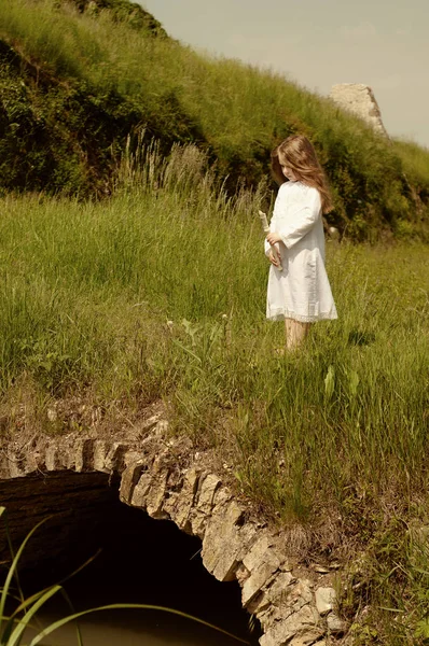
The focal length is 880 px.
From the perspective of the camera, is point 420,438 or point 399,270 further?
point 399,270

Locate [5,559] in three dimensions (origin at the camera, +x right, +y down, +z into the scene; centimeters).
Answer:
(-175, 198, 740)

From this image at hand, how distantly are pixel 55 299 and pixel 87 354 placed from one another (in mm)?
748

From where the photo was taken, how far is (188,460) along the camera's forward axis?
17.0ft

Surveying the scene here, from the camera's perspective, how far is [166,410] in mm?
5461

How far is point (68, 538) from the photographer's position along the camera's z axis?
758 cm

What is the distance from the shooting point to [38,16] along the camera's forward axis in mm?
13406

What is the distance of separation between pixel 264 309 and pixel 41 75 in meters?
6.75

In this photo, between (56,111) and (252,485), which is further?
(56,111)

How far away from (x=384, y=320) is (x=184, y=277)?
69.5 inches

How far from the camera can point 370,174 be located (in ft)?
59.3

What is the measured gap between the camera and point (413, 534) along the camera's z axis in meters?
4.17

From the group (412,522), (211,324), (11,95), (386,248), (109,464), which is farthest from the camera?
(386,248)

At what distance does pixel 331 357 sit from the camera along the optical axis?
5.36 meters

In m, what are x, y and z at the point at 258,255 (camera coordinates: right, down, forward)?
(0.42, -0.64, 8.40)

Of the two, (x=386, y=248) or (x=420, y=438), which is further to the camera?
(x=386, y=248)

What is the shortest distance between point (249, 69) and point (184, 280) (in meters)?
11.8

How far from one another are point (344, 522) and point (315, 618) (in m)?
0.49

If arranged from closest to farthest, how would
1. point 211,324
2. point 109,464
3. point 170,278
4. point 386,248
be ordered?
point 109,464
point 211,324
point 170,278
point 386,248

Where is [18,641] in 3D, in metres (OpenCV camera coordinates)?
(-0.63, 1.02, 2.83)

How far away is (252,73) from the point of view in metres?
18.0

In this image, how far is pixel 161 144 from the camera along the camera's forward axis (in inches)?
535

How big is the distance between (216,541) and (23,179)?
25.8 feet
